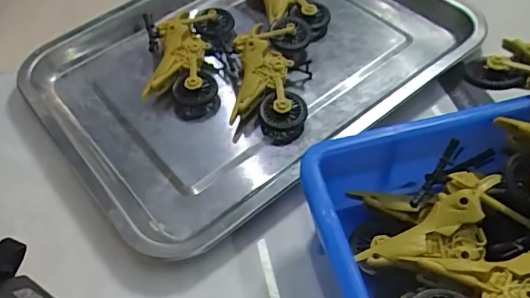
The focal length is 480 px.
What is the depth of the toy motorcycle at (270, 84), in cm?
40.1
